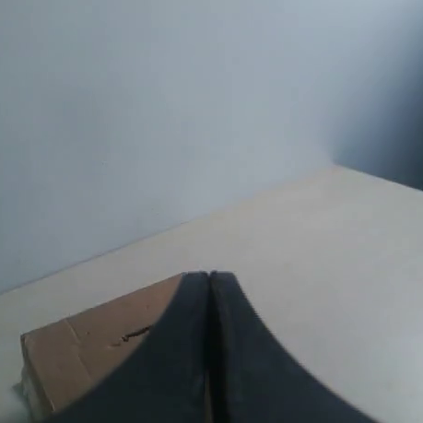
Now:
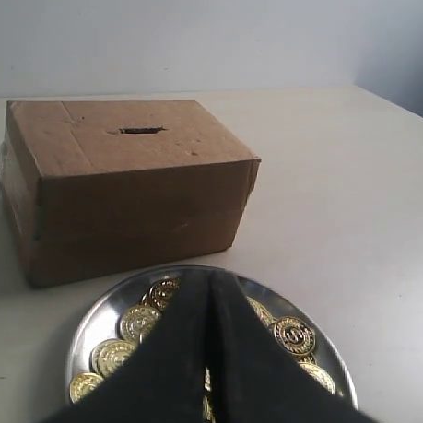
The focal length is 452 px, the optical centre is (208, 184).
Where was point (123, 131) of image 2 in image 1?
[125, 338]
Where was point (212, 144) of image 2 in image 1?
hidden
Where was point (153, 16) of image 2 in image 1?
[134, 174]
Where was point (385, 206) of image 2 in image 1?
[386, 310]
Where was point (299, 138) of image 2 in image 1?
[291, 248]
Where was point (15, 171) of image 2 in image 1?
[38, 407]
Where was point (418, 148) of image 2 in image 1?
[406, 225]
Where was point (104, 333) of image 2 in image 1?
out of view
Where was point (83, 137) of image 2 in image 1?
[91, 361]
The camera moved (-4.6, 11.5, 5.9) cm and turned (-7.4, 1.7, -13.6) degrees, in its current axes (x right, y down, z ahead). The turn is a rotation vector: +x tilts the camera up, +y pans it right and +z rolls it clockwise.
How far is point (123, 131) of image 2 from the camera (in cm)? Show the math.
In image 1: (125, 338)
Lens distortion: small
Without the rotation = (125, 338) rotated by (7.4, -1.7, 13.6) degrees = (88, 252)
Parallax in y = 252 - 131 = 121 px
Pixels from centre = 252 - 184 = 68 px
Depth = (focal length · move down - pixels from centre · move ahead) / parallax = (452 · 11.5 - 68 · 5.9) / 121 = (5198 - 401.2) / 121 = 4796.8 / 121 = 39.6 cm
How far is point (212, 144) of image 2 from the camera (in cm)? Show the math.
In image 1: hidden, so can't triangulate
Depth ≈ 41.3 cm
